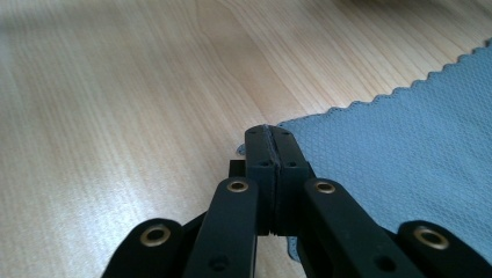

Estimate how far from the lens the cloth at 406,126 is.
~12.9 cm
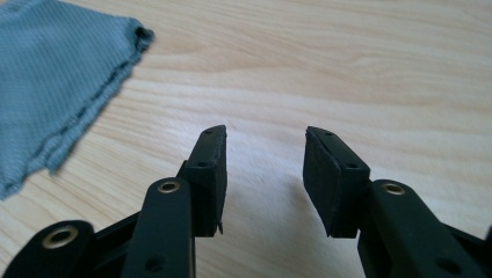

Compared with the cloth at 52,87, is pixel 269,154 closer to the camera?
yes
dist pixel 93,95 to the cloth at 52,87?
~2.9 cm
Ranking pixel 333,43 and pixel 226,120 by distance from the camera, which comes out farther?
pixel 333,43
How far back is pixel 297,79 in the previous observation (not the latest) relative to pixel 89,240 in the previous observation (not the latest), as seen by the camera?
~4.0 cm
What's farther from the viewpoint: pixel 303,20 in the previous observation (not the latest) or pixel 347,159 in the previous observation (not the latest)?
pixel 303,20 in the previous observation (not the latest)
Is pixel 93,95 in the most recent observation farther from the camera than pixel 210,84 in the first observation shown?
yes
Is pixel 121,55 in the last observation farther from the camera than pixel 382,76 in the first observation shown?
yes
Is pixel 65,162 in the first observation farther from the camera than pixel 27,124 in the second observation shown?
no
